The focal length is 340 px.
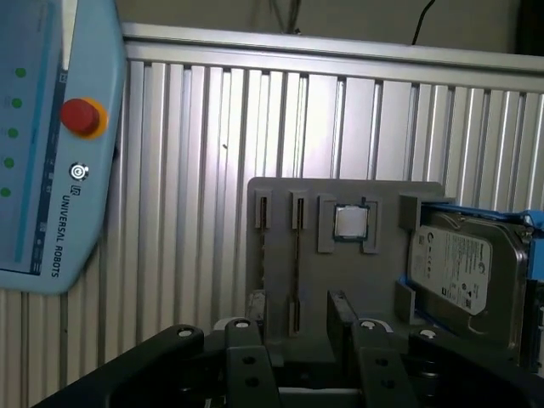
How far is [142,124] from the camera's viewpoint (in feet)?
1.112

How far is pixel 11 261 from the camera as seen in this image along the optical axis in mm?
317

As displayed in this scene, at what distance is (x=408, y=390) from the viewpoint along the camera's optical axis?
0.253 ft

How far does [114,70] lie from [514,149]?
41.5 cm

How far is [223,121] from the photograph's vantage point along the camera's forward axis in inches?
13.49

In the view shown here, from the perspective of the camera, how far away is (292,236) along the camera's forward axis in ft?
1.136

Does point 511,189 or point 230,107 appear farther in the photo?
point 511,189

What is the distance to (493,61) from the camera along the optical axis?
1.141 feet

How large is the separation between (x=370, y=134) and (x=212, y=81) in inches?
6.76

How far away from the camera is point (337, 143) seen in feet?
1.147

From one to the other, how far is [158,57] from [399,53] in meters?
0.246

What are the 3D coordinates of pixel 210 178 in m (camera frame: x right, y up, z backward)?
(-0.064, 0.031, -0.347)

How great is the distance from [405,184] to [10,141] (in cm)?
38.5

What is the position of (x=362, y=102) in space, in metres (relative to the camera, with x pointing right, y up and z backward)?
(0.093, 0.109, -0.348)

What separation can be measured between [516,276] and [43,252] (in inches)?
15.15

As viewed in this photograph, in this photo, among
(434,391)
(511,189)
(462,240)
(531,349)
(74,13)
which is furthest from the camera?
(511,189)

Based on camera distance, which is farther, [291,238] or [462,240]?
[291,238]

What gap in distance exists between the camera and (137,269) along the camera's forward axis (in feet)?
1.149

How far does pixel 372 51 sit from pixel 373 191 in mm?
144

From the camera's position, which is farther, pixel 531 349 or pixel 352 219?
pixel 352 219

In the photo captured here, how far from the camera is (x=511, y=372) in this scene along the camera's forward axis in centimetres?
8.8

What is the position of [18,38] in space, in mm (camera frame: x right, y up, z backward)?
(-229, 152, -299)

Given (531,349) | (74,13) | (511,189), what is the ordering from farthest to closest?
(511,189)
(74,13)
(531,349)
